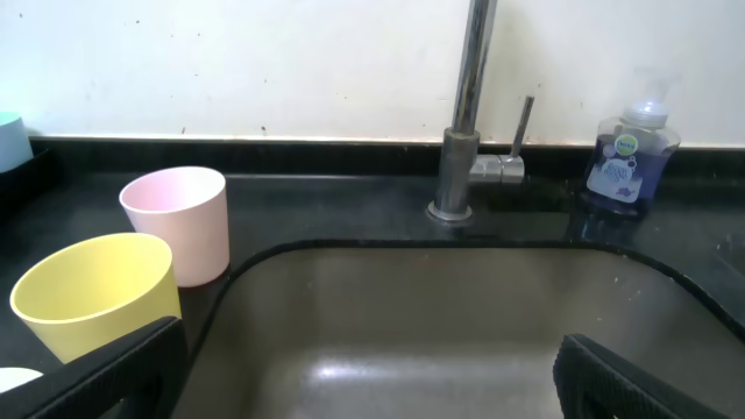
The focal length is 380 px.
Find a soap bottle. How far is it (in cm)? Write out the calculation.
Location: (637, 143)
Edge pixels: (612, 211), (661, 73)
Apparent span = sqrt((661 - 612)^2 + (211 - 73)^2) = 146 px
Actual span: about 15.9 cm
Distance = focal length * actual span / apparent span = 380 * 15.9 / 146 = 41.4 cm
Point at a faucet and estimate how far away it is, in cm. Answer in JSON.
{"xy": [467, 168], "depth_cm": 40.3}
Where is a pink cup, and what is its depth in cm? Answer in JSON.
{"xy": [158, 196], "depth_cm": 31.4}
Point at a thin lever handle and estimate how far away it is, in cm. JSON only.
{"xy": [529, 98], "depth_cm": 38.5}
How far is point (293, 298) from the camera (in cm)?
40.7
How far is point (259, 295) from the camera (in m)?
0.377
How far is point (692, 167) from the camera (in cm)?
53.7
